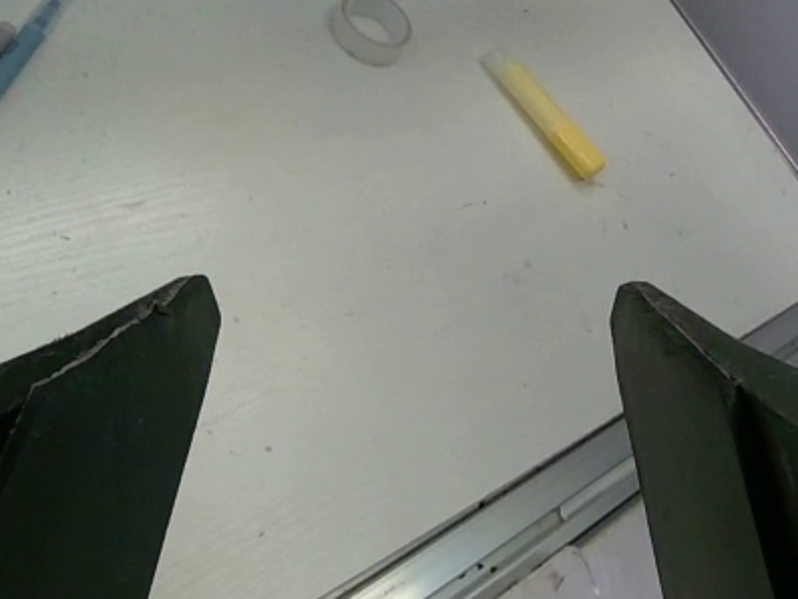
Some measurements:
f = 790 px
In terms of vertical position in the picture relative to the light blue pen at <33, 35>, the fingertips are further down.
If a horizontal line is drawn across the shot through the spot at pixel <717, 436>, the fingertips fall above it.
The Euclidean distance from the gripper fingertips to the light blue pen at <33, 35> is 351 mm.
